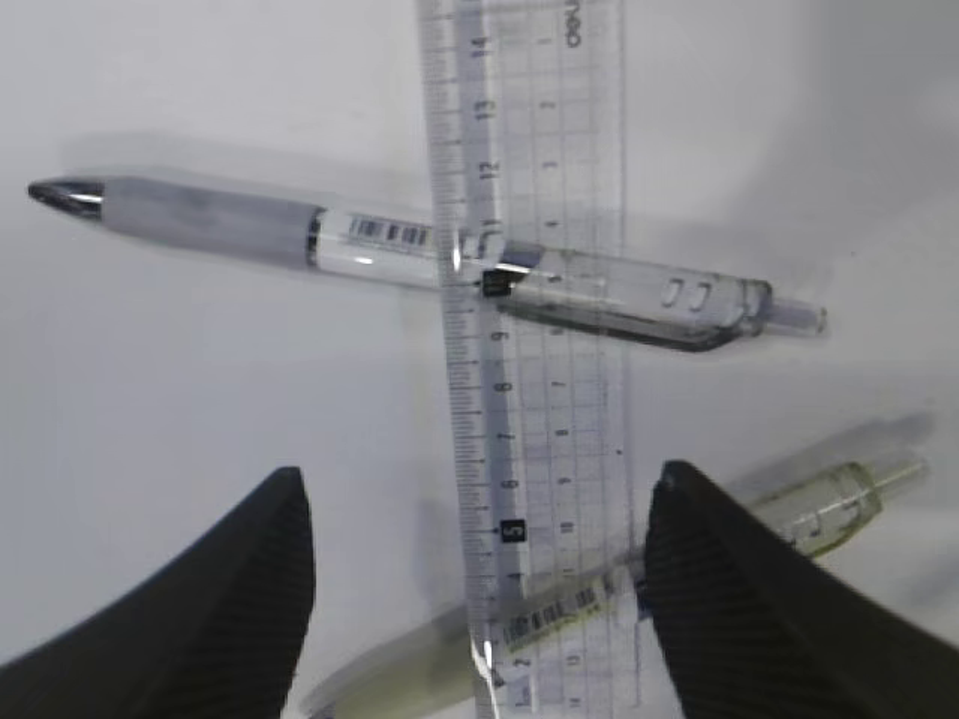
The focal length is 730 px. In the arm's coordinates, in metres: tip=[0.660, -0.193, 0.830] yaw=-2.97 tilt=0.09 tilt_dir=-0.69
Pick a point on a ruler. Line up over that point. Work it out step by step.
Ruler: at (520, 74)
Spot straight below the gripper: (481, 403)
Offset right in the image ≈ 0.007 m
Offset up in the image ≈ 0.063 m
Image right, in the arm's axes = (cos(yaw), sin(yaw)) = (cos(-2.97), sin(-2.97)) = (-0.985, -0.171)
Image up, in the arm's axes = (-sin(yaw), cos(yaw)) = (0.171, -0.985)
Move = offset right · image right + offset up · image up = 0.007 · (-0.985, -0.171) + 0.063 · (0.171, -0.985) = (0.004, -0.063) m
Target = tip + move = (0.660, -0.193) + (0.004, -0.063) = (0.664, -0.256) m
Distance to move = √(0.004² + (-0.063)²) = 0.063 m
Lined up before the move (within 0.02 m)? 0.063 ≥ 0.02, so no
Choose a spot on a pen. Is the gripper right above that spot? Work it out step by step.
Pen: at (648, 303)
Spot straight below the gripper: (481, 403)
Offset right in the image ≈ 0.030 m
Offset up in the image ≈ 0.023 m
Image right, in the arm's axes = (cos(yaw), sin(yaw)) = (cos(-2.97), sin(-2.97)) = (-0.985, -0.171)
Image up, in the arm's axes = (-sin(yaw), cos(yaw)) = (0.171, -0.985)
Move = offset right · image right + offset up · image up = 0.030 · (-0.985, -0.171) + 0.023 · (0.171, -0.985) = (-0.026, -0.028) m
Target = tip + move = (0.660, -0.193) + (-0.026, -0.028) = (0.634, -0.221) m
Distance to move = √((-0.026)² + (-0.028)²) = 0.038 m
Lined up (within 0.02 m)? 0.038 ≥ 0.02, so no
